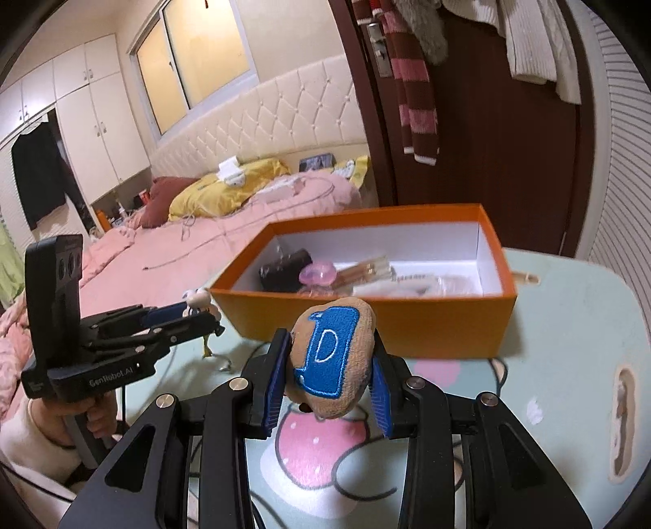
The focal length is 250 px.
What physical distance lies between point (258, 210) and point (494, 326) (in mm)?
777

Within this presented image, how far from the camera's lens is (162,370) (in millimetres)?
246

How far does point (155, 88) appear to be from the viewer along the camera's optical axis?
111.3cm

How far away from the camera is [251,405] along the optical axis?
7.2 cm

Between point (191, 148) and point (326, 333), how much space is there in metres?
1.616

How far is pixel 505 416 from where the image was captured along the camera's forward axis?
5.2 cm

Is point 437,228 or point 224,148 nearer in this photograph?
point 437,228

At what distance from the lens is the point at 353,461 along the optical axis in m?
0.131

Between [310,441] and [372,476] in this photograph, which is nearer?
[372,476]

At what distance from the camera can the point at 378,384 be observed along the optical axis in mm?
84

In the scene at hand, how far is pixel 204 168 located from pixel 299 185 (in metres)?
0.887

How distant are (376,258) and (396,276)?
0.030 meters

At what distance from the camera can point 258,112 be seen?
0.908 m

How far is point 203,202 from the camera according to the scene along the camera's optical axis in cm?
93.1

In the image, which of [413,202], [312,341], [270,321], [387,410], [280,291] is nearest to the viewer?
[387,410]

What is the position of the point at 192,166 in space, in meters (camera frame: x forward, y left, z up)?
(1.356, 0.843, 0.685)

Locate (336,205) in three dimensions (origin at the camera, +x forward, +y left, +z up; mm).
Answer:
(717, -40, 195)

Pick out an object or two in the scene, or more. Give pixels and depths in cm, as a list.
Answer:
- pink-covered bed [228,228]: 77.8 cm
- dark wooden door [488,122]: 52.4 cm
